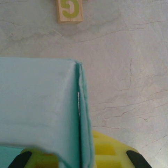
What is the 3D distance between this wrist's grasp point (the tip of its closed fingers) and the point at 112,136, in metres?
0.149

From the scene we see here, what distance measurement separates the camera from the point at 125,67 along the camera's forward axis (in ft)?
0.709

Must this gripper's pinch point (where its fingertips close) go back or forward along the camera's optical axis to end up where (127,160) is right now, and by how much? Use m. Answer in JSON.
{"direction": "back", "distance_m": 0.035}

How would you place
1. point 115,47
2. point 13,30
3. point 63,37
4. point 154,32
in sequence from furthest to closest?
point 154,32
point 115,47
point 63,37
point 13,30

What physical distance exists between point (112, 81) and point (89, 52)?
5.7 cm

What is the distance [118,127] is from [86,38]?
0.148m

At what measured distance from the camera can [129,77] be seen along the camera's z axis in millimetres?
221

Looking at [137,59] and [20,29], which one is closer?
[20,29]

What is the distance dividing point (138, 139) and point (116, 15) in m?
0.207

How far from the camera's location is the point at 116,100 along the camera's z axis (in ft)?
0.716

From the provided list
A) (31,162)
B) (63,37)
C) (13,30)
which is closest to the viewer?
(31,162)

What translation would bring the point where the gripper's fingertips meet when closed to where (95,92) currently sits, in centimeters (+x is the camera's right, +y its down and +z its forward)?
(2.1, -2.3, 11.0)

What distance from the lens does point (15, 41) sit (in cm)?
15.4

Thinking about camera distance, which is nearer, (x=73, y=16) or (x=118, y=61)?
(x=73, y=16)

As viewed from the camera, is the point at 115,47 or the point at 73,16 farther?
the point at 115,47

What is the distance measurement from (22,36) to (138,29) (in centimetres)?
16.9

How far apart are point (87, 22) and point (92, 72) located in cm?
6.8

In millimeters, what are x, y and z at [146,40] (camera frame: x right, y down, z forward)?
(99, -70, 224)

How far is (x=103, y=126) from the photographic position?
0.215m

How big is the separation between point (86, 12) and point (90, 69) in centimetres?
7.6

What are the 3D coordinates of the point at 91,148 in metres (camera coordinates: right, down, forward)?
(0.004, 0.032, 0.068)

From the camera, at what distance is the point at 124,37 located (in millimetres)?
208

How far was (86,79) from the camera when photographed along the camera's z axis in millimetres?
193

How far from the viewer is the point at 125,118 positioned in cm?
22.9

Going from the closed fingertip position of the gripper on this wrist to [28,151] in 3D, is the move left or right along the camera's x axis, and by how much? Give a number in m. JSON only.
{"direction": "left", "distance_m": 0.022}

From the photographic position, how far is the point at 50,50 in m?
0.170

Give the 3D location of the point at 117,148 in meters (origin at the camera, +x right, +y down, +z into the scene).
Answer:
(0.016, 0.031, 0.066)
